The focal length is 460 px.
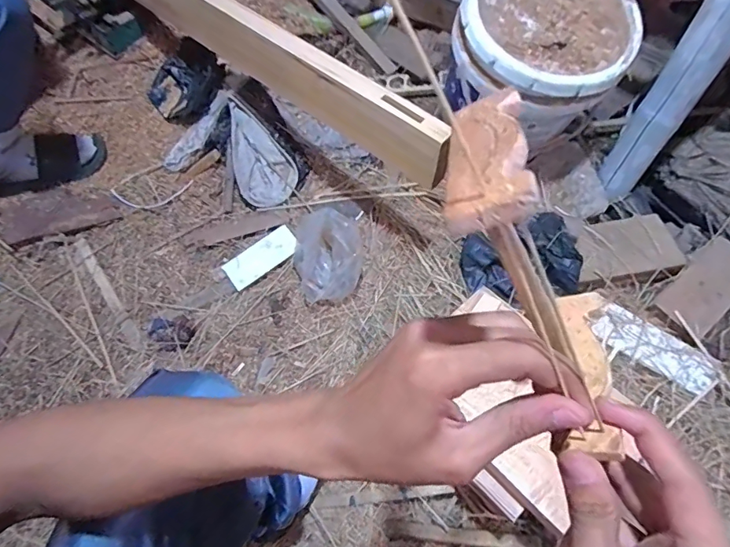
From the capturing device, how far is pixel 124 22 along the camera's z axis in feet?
3.354

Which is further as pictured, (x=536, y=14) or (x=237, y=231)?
(x=237, y=231)

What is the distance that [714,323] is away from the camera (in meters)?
0.877

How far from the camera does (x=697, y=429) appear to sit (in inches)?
30.08

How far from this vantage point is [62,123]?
3.309 feet

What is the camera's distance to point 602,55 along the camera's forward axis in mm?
785

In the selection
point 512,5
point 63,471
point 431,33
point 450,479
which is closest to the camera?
point 450,479

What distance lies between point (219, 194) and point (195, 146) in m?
0.119

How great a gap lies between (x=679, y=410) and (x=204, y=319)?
832 mm

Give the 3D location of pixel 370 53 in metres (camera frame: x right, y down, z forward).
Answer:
(0.009, -0.558, 1.165)

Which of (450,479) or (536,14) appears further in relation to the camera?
(536,14)

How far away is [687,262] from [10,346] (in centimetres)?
127.4

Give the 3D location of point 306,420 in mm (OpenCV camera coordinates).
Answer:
(-32, 79, 247)

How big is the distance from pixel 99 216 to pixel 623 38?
102.1cm

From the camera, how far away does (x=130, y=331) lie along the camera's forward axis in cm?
84.0

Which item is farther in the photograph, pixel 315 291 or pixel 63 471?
pixel 315 291

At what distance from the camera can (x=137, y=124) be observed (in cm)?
103.2

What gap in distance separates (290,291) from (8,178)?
25.13 inches

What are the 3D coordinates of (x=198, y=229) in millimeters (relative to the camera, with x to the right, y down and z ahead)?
(-353, -92, 945)

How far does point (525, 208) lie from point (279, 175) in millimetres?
878

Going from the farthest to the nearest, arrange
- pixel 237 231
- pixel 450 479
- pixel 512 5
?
pixel 237 231, pixel 512 5, pixel 450 479

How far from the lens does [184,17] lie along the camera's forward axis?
102.1 centimetres

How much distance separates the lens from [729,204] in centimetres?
94.4
